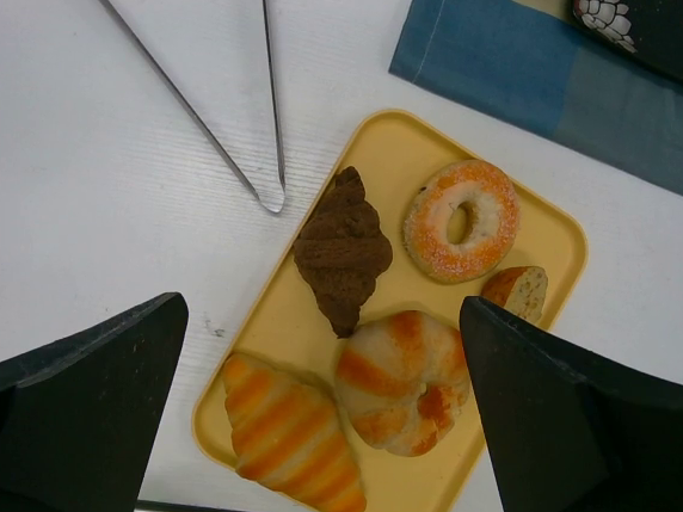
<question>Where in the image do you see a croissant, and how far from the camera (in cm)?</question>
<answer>291,435, 32.2 centimeters</answer>
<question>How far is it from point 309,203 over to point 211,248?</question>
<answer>8.3 centimeters</answer>
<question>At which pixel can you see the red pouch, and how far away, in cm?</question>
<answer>no red pouch in view</answer>
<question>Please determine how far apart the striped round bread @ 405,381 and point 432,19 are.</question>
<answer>28.0 centimeters</answer>
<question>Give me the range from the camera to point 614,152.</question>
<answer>39.4 centimeters</answer>
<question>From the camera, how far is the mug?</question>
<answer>not in view</answer>
